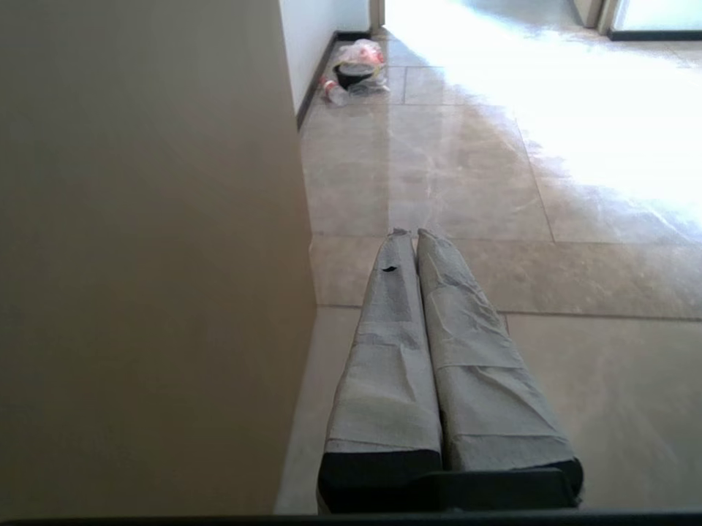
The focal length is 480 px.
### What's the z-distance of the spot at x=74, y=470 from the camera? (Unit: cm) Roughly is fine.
28 centimetres

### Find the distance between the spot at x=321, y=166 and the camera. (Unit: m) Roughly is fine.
1.48 metres

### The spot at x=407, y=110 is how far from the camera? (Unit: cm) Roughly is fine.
176 centimetres

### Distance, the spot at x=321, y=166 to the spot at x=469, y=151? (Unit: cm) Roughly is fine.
47 centimetres

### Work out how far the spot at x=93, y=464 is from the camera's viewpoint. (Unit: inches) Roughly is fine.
12 inches

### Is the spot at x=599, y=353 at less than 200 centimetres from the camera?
yes

